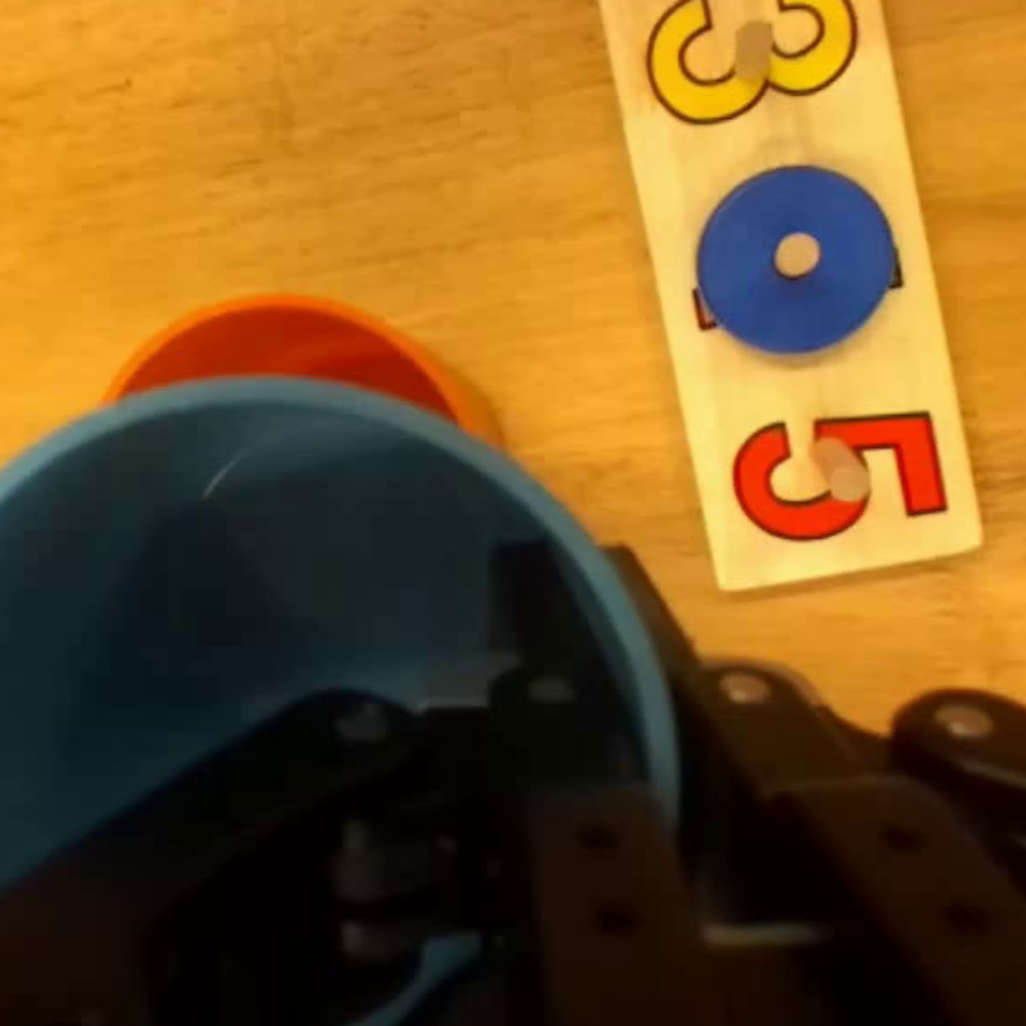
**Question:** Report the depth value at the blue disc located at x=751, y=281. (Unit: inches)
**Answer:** 10.7 in.

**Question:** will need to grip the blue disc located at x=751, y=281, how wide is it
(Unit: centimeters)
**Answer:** 3.9 cm.

